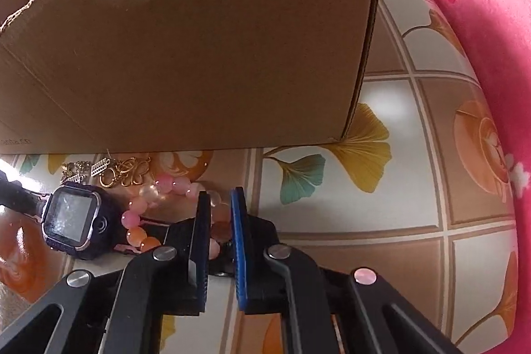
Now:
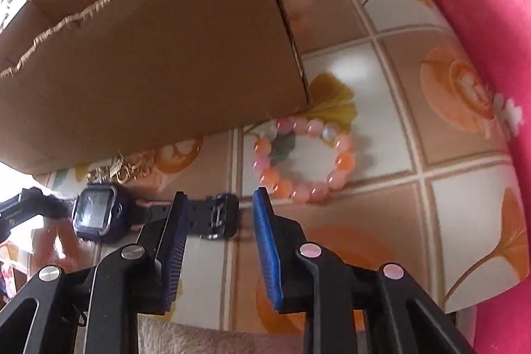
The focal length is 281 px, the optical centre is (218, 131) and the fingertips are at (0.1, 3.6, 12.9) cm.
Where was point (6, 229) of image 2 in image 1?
out of view
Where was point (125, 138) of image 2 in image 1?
[117, 135]
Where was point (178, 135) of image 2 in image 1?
[184, 143]
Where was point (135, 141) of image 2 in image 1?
[128, 141]
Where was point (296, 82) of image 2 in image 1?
[343, 109]
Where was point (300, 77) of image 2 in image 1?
[350, 105]
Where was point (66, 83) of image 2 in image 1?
[61, 59]
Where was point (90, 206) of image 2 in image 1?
[66, 211]
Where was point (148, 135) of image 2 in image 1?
[149, 138]
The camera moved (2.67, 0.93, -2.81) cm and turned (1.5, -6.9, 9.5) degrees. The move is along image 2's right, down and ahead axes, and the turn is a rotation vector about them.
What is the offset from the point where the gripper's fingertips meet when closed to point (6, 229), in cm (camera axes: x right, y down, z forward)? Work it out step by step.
Match in image 1: out of view, so can't triangulate
Depth ≈ 16.4 cm
Right of the camera ≈ -16.7 cm
Down from the camera ≈ 7.8 cm
From the fingertips = (right, down, depth) - fingertips = (-16.7, 7.8, 16.4) - (0.1, 3.6, 12.9) = (-16.8, 4.2, 3.5) cm
Would the fingertips close on that exact spot? no
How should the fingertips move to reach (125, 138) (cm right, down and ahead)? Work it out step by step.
Match in image 1: (117, 135)
Lens distortion: small
Corrected for the turn = (117, 135) rotated by (-1.5, 6.9, -9.5) degrees = (156, 155)
Shift in x = 156 - 125 = 31 px
Pixels from centre = 156 - 218 = -62 px
Depth = (focal length · move right - pixels from centre · move ahead) / shift = (281 · 2.67 - (-62) · (-2.81)) / 31 = (750.27 - 174.22) / 31 = 576.05 / 31 = 18.6 cm
Right of the camera ≈ -6.4 cm
Down from the camera ≈ 0.5 cm
From the fingertips = (right, down, depth) - fingertips = (-6.4, 0.5, 18.6) - (0.1, 3.6, 12.9) = (-6.5, -3.1, 5.7) cm
Would the fingertips close on that exact spot? no
